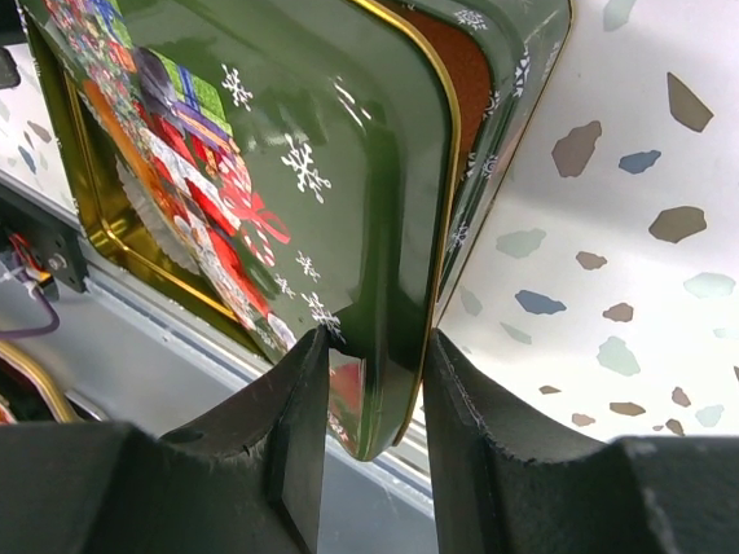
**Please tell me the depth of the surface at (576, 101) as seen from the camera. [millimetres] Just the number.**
152

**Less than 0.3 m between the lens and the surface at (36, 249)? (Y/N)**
N.

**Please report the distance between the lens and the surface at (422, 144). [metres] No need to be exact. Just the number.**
0.09

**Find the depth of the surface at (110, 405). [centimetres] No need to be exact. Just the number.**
60

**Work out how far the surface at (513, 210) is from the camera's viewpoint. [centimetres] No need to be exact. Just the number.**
18

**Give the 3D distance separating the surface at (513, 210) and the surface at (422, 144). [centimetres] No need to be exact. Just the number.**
11

